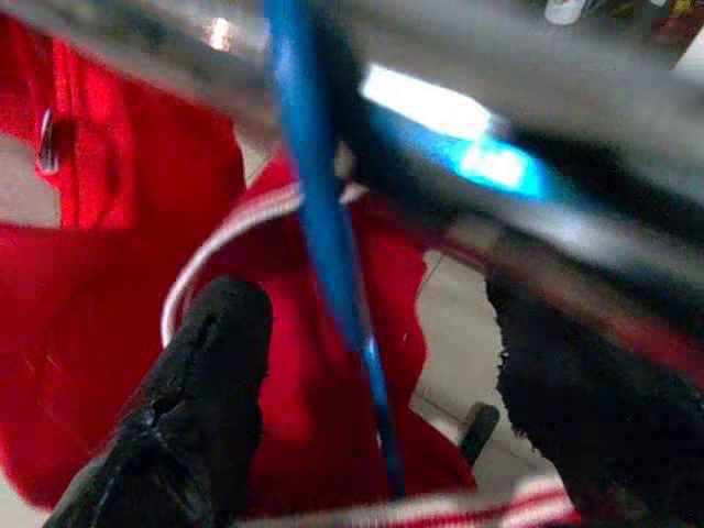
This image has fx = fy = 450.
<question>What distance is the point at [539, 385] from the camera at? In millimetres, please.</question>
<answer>Roughly 77 mm.</answer>
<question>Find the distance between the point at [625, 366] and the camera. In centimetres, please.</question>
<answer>Roughly 6.5 cm.</answer>
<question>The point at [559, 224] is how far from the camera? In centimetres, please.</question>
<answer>Roughly 6.2 cm.</answer>
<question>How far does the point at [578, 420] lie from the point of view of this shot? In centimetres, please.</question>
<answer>Roughly 7.0 cm.</answer>
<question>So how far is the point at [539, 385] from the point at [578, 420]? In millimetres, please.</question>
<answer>Roughly 9 mm.</answer>
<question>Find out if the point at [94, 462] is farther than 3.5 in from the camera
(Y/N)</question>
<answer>N.</answer>
